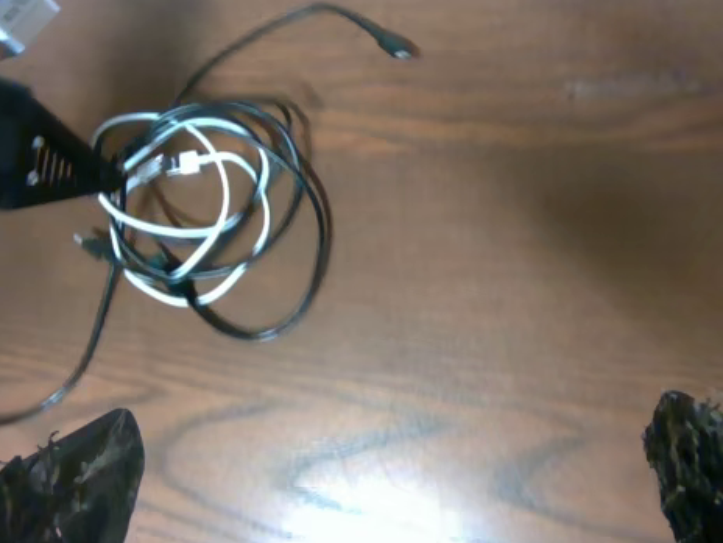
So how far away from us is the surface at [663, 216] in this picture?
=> Looks like 30.2 cm.
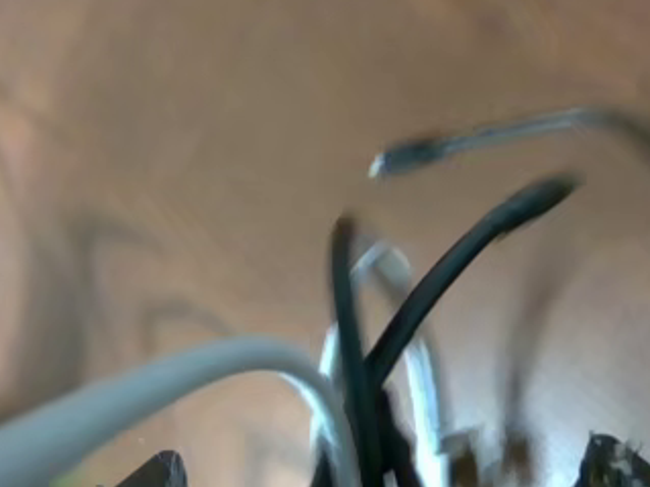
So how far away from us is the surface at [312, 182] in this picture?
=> Looks like 32.9 cm.
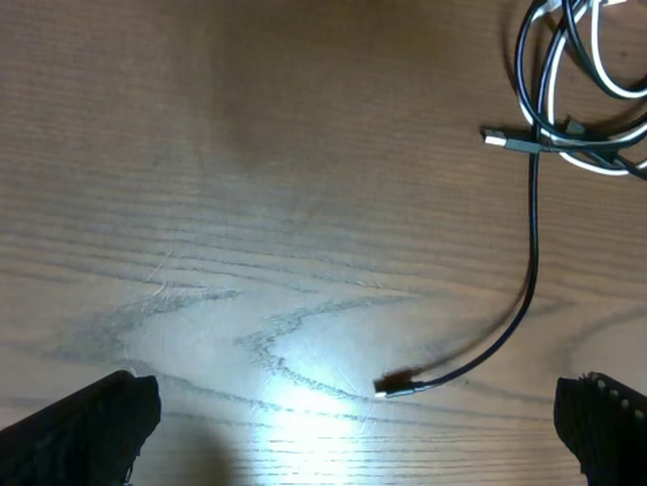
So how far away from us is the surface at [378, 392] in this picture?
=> Looks like 28.3 cm.
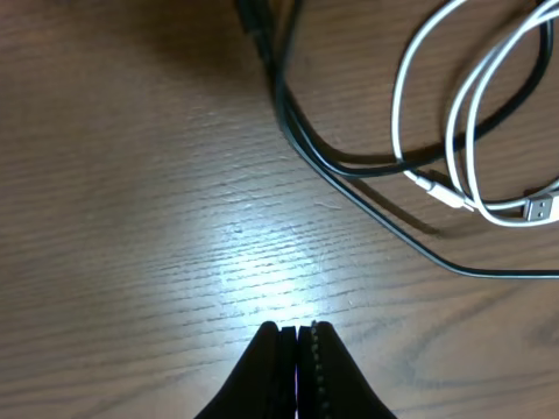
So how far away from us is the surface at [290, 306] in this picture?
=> Looks like 20.1 cm.
